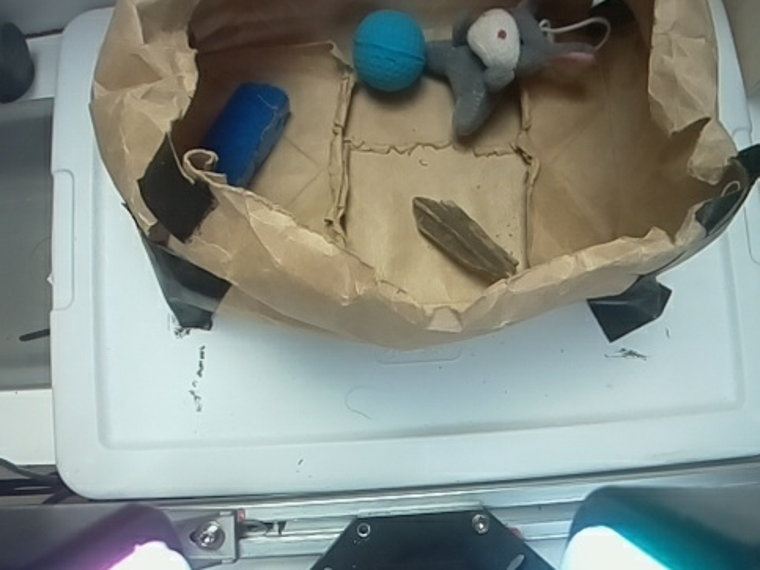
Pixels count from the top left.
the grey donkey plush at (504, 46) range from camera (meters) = 0.252
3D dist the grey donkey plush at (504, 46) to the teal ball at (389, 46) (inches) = 2.3
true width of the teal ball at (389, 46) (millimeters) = 38
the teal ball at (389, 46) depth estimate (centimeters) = 26.3
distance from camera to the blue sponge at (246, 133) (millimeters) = 275
